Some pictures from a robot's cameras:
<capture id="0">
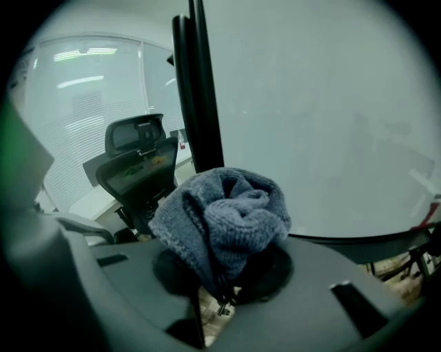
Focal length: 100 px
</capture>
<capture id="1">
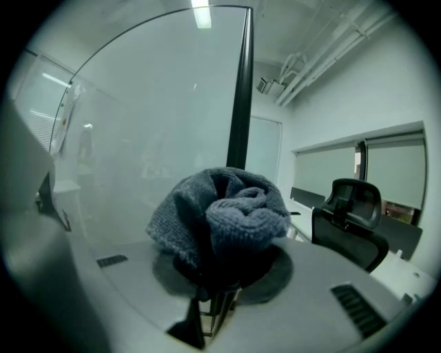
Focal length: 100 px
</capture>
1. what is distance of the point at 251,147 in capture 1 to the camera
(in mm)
1981
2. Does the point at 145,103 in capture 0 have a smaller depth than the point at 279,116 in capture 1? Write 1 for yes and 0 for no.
1
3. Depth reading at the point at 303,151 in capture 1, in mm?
1730
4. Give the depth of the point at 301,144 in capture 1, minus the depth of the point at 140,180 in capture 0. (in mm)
1166
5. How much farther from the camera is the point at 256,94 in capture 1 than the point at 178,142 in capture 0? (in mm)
1314
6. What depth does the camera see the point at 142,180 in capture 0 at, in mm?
507
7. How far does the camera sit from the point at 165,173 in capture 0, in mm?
646
